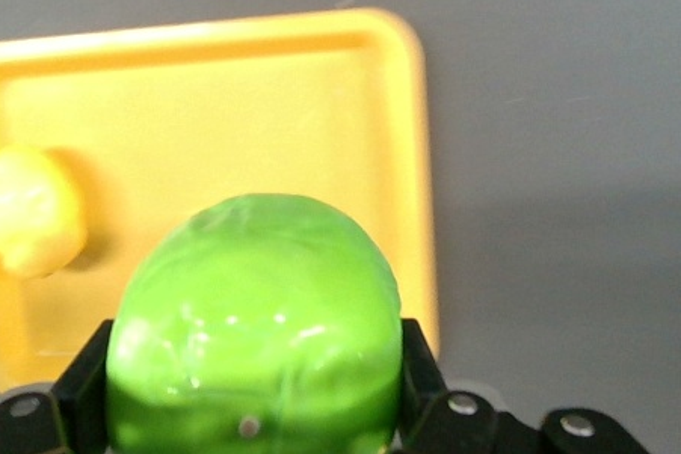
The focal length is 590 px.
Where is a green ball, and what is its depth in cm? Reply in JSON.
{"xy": [257, 350], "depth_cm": 12.3}
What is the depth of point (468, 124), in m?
0.400
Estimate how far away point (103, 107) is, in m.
0.414
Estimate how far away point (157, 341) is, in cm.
12.8
